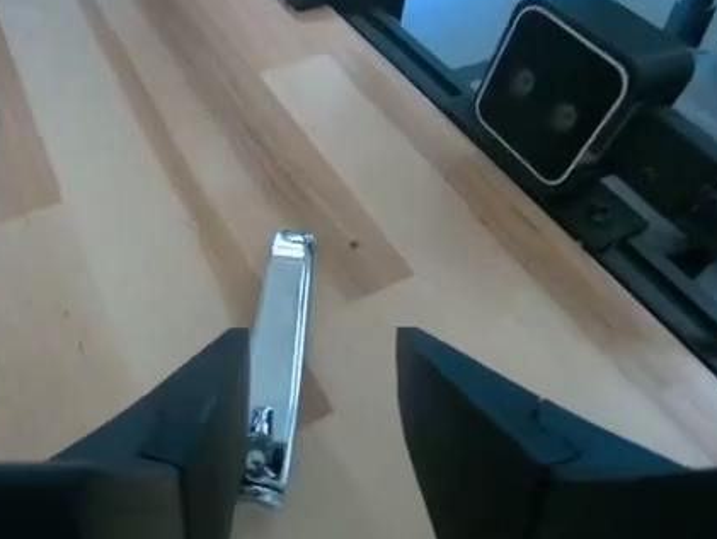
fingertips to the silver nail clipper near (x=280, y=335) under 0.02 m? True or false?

false

